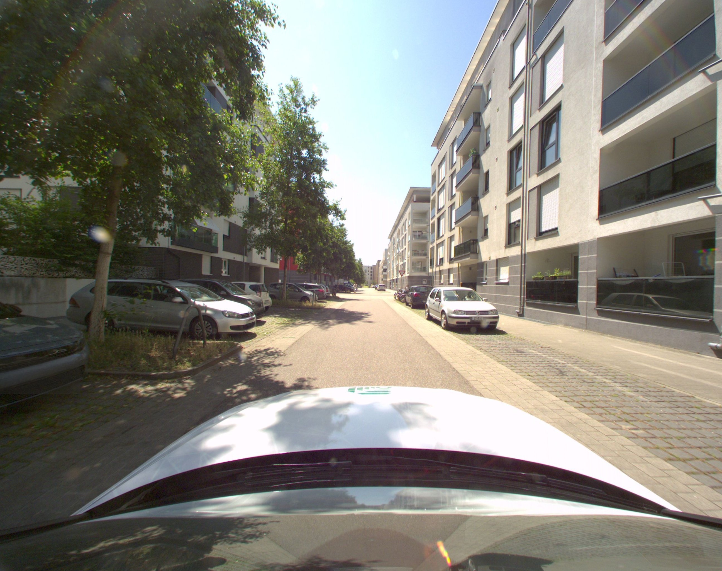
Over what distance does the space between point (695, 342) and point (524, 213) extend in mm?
8152

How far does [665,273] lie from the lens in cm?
808

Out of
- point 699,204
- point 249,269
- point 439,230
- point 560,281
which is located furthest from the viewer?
point 439,230

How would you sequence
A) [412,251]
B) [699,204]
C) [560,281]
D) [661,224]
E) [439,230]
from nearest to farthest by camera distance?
1. [699,204]
2. [661,224]
3. [560,281]
4. [439,230]
5. [412,251]

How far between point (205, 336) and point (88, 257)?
7.36 meters

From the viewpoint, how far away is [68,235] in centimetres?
950

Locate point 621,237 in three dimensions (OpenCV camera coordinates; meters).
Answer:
(8.24, -1.46, 8.70)

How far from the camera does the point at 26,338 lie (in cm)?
304

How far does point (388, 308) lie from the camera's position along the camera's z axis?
653 inches

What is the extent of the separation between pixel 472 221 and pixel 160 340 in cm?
1943

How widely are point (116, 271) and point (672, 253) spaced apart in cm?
2024

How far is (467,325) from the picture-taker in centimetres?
850

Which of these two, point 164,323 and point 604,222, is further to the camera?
point 604,222

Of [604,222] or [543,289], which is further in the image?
[543,289]

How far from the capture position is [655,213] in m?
7.00

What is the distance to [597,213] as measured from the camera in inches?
345

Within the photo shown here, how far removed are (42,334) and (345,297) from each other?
92.9 feet

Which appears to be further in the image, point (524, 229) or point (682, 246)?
point (524, 229)

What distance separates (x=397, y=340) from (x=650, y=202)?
24.7 feet

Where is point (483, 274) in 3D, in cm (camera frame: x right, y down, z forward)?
(760, -59, 1743)

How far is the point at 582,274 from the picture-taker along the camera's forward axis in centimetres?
927

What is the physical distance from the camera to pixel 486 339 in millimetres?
7363

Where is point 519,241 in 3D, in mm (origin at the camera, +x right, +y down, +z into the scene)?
(7491, -2025, 13158)
